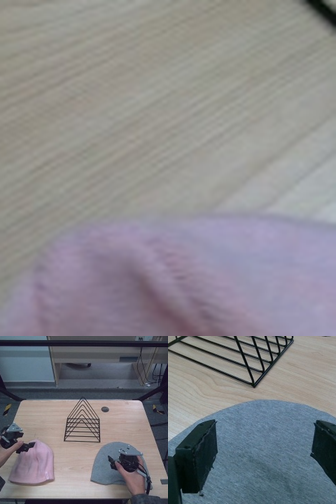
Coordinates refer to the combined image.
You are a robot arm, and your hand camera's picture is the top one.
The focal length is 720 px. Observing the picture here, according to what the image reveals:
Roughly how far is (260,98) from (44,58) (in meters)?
0.073

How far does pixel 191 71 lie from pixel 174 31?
0.058 feet

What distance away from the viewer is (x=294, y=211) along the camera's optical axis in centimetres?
22.6

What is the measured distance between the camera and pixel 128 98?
241 mm

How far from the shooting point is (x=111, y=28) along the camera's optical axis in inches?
10.03

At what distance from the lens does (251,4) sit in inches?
10.46

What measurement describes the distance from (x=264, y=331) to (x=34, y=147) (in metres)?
0.090

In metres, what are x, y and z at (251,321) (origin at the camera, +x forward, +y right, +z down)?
(0.195, 0.021, 0.041)

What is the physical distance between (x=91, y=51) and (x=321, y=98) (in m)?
0.077

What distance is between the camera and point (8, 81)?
239 millimetres

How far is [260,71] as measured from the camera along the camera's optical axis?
9.90 inches

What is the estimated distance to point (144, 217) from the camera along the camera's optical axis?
219 mm

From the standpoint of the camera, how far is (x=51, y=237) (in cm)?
21.2

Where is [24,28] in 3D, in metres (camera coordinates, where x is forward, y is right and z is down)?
(0.251, -0.050, -0.049)

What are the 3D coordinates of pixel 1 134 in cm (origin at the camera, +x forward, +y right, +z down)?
(22.8, -5.4, -1.1)

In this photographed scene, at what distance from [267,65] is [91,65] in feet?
0.193

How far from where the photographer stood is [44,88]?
0.239 m
